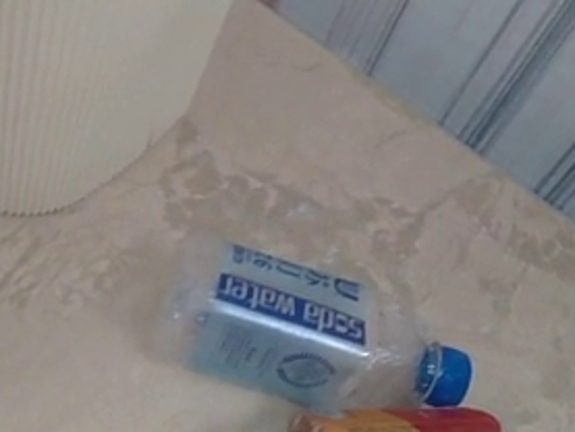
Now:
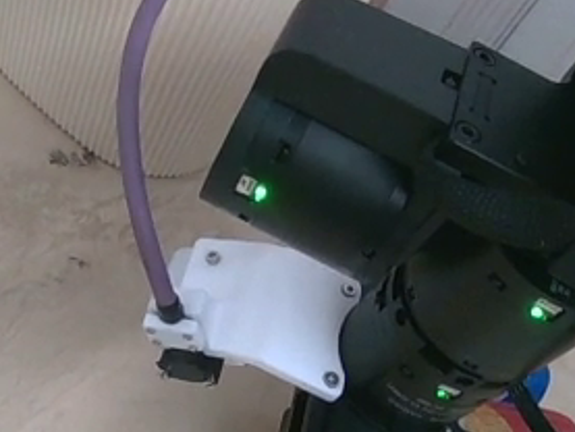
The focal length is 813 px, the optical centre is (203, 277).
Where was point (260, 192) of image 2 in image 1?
moved
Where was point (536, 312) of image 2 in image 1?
moved
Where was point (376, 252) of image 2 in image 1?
moved
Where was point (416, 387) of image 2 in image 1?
moved
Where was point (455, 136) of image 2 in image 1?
moved
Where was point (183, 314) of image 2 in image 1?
moved
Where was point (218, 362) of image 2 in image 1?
moved
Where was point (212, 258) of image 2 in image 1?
moved
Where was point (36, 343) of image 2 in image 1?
out of view
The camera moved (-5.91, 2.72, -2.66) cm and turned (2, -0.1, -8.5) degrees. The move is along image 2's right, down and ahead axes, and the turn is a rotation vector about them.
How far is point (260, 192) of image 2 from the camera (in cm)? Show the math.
In image 1: it moved, so can't triangulate
Depth ≈ 23.0 cm
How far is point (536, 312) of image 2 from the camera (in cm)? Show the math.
In image 1: it moved, so can't triangulate
Depth ≈ 22.4 cm
